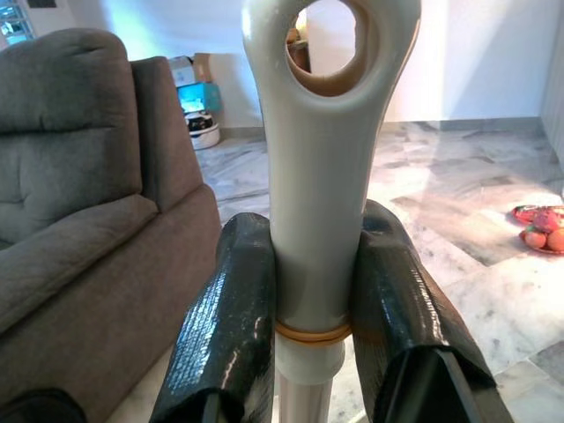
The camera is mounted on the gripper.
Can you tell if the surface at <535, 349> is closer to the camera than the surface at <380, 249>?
No.
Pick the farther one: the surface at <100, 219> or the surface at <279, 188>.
The surface at <100, 219>.
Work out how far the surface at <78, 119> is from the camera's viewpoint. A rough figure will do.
81 cm.
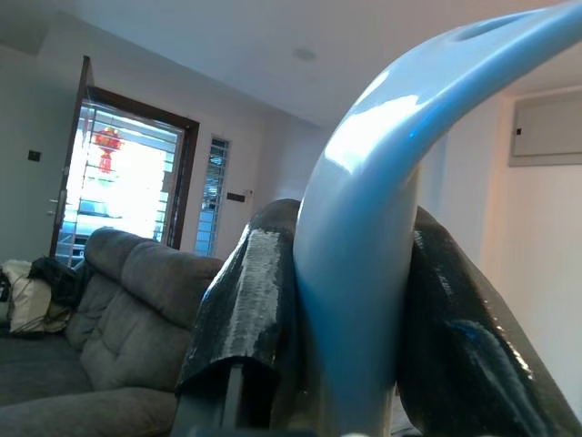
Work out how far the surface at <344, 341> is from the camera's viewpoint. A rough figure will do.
6 cm.
